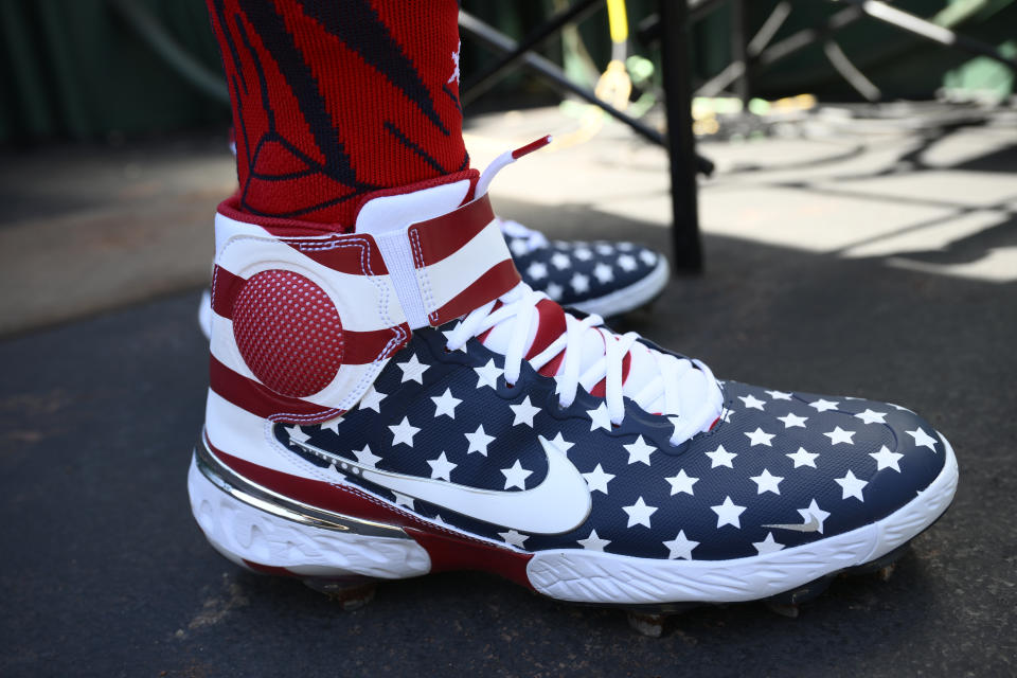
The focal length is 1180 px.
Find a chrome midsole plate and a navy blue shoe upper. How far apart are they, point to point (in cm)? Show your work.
Chrome midsole plate: at (283, 502), depth ≈ 49.9 cm
Navy blue shoe upper: at (635, 462), depth ≈ 47.2 cm
Difference in the image plane ≈ 14.7 cm
Depth difference = 49.9 − 47.2 = 2.7 cm
Straight-line distance = √(difference in the image plane² + depth difference²) = √(14.7² + 2.7²) = 14.9 cm
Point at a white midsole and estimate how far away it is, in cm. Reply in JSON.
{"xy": [564, 564], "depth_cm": 47.2}
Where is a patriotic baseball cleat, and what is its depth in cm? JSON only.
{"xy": [517, 432], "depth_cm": 47.7}
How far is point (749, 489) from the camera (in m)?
0.462
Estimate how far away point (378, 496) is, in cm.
49.1
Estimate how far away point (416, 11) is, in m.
0.458
